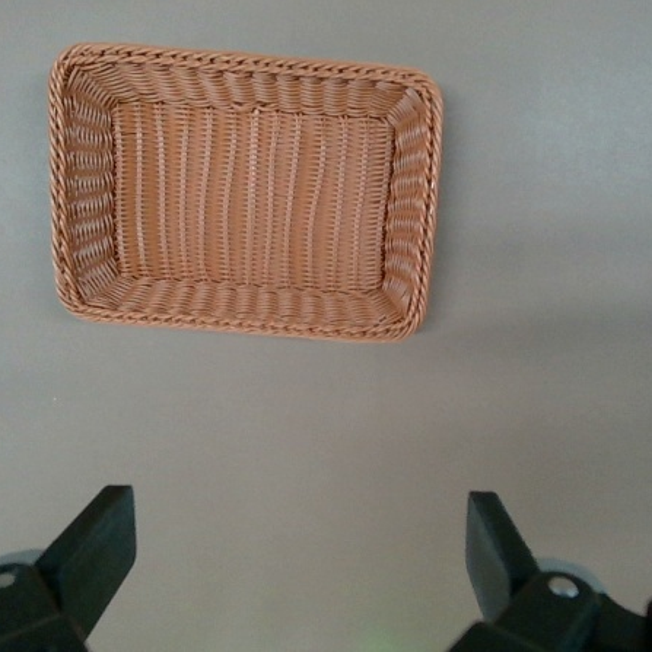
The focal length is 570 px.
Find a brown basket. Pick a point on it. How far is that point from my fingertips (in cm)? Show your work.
Where the fingertips would meet: pixel (301, 521), depth ≈ 16.4 cm
Brown basket: pixel (250, 193), depth ≈ 56.1 cm
Forward = object depth - fingertip depth = 56.1 - 16.4 = 39.7 cm
Right of the fingertips ≈ -7.6 cm
Down from the fingertips ≈ -17.6 cm
Total distance = √(forward² + right² + down²) = √(39.7² + (-7.6)² + (-17.6)²) = 44.1 cm
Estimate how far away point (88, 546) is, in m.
0.123
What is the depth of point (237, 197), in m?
0.562
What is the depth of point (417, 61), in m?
0.543
